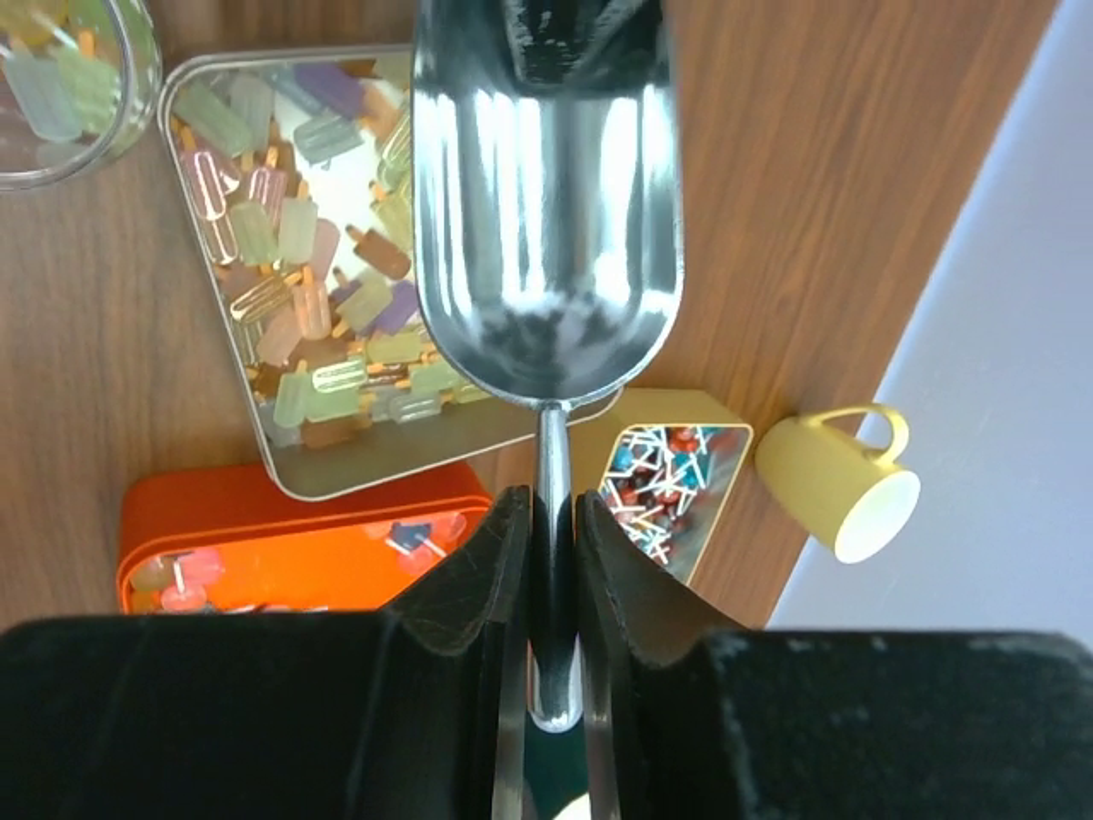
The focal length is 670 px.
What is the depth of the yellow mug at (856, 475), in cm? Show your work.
Actual size ≈ 10.8 cm
Edges: (799, 418), (904, 523)
Size in pixels = √((904 − 799)² + (523 − 418)²) = 148 px
Distance = focal length × actual size ÷ size in pixels = 670 × 10.8 ÷ 148 = 48.9 cm
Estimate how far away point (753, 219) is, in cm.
42.9
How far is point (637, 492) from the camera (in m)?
0.48
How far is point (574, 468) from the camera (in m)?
0.43
